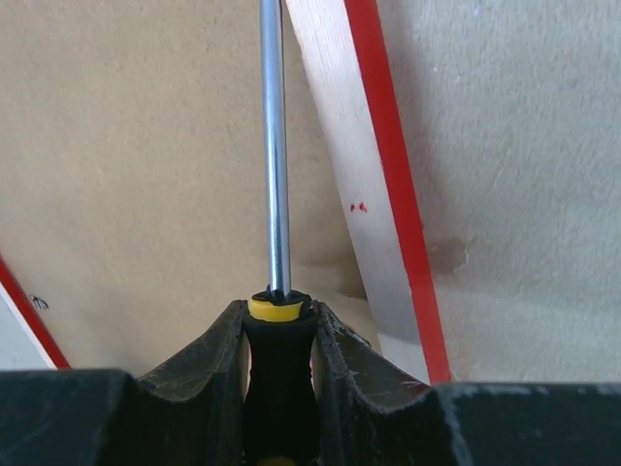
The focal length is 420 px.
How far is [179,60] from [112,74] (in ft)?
0.134

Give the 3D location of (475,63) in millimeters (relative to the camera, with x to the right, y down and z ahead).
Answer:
(43, -44, 111)

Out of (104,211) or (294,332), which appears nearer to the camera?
(294,332)

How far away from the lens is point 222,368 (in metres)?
0.082

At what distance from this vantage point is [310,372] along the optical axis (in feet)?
0.383

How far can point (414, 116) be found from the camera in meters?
0.125

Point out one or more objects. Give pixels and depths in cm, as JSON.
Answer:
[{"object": "black-handled screwdriver", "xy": [275, 146], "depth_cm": 11.9}]

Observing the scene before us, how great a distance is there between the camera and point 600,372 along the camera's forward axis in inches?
5.37

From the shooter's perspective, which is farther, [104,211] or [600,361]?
[104,211]

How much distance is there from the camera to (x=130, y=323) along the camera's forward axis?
0.268 meters

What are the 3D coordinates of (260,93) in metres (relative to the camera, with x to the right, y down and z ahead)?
(-0.017, -0.047, 0.143)

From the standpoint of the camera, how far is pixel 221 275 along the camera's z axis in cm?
19.7

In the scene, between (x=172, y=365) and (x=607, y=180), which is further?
(x=607, y=180)

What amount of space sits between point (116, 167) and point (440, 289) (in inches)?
6.12

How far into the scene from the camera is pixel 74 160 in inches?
8.43

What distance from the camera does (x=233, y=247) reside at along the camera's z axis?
0.184 m

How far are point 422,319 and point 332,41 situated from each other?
0.096 m

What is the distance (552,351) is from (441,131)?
0.082 m
